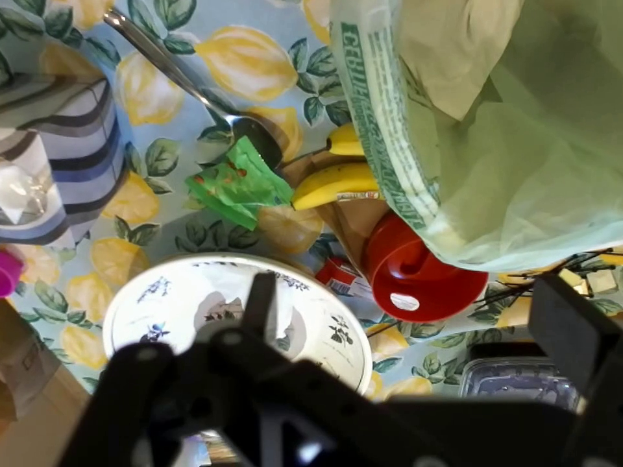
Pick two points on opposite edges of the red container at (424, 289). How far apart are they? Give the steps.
Actual size: about 12.8 cm
Edge pixels: (366, 247), (462, 309)
Size in pixels = sqrt((462 - 366)^2 + (309 - 247)^2) = 114 px
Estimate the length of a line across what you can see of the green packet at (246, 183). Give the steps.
Actual size: about 7.4 cm
Edge pixels: (213, 209), (269, 167)
Size in pixels = sqrt((269 - 213)^2 + (209 - 167)^2) = 70 px
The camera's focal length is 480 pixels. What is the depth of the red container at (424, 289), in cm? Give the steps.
Depth = focal length * actual size / size in pixels = 480 * 12.8 / 114 = 53.9 cm
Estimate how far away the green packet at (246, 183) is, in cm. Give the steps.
Depth = focal length * actual size / size in pixels = 480 * 7.4 / 70 = 50.7 cm
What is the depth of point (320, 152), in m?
0.492
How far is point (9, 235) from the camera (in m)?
0.418
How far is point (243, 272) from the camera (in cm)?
54.9
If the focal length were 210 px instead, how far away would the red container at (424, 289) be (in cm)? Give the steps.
Depth = focal length * actual size / size in pixels = 210 * 12.8 / 114 = 23.6 cm
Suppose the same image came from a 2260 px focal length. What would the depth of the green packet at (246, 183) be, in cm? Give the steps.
Depth = focal length * actual size / size in pixels = 2260 * 7.4 / 70 = 238.9 cm
